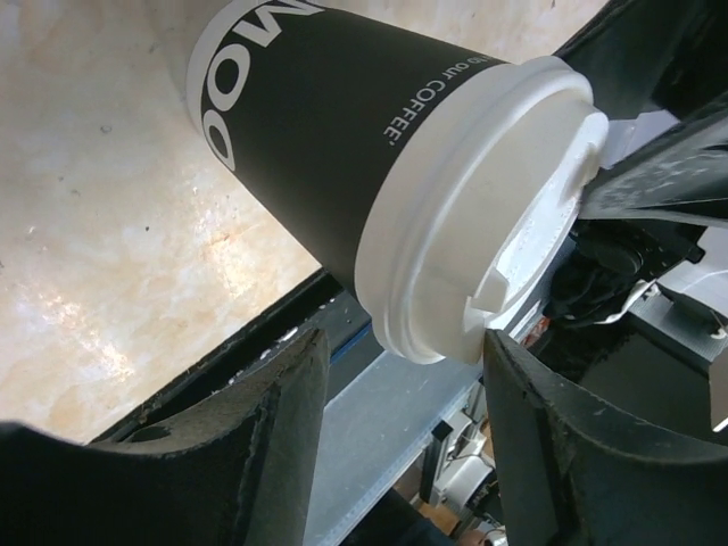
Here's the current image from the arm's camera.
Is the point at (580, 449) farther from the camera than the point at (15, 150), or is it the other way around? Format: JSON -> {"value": "point at (15, 150)"}
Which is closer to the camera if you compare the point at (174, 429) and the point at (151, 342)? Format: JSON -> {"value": "point at (174, 429)"}
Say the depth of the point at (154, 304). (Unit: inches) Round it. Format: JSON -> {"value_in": 8}
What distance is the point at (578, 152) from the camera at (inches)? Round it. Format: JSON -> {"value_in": 5}
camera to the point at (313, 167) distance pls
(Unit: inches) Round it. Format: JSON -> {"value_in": 5}
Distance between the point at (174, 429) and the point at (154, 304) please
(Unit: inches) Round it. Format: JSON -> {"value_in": 6}
